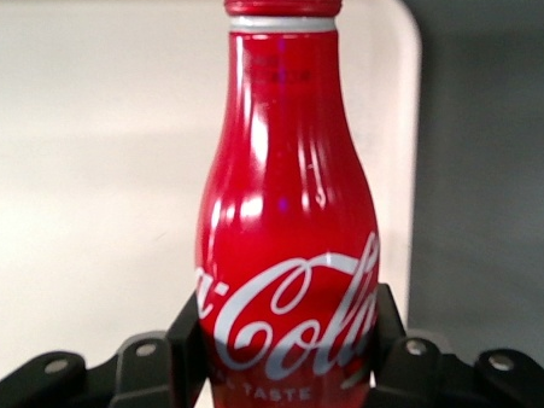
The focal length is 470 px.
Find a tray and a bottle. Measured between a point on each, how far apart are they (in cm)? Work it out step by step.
Tray: pixel (76, 97), depth ≈ 28.0 cm
Bottle: pixel (288, 231), depth ≈ 10.2 cm
Gap in the image plane ≈ 14.7 cm
Depth gap = 28.0 − 10.2 = 17.8 cm
Total distance = √(gap in the image plane² + depth gap²) = √(14.7² + 17.8²) = 23.1 cm
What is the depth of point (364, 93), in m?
0.250
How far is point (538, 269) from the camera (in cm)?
24.8
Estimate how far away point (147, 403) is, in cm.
8.0
